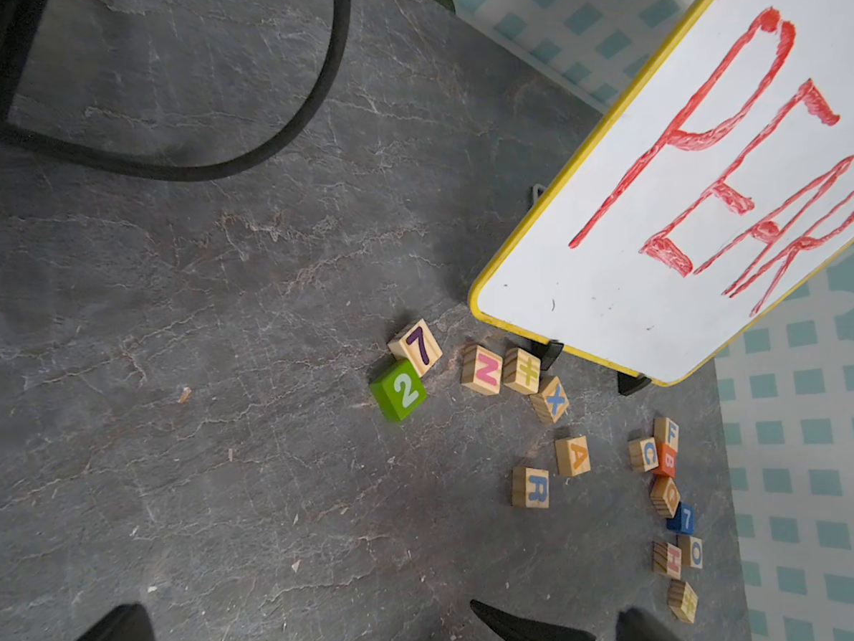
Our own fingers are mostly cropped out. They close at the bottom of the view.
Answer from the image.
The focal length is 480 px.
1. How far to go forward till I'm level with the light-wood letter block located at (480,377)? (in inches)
10.5in ahead.
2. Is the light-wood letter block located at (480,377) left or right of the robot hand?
That's right.
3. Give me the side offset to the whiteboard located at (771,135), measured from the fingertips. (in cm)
Maybe 26.6cm to the right.
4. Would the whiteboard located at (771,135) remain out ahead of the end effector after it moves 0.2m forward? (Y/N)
Y
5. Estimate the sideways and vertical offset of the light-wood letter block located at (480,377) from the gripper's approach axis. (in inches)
It's 3.1in to the right and 3.5in down.
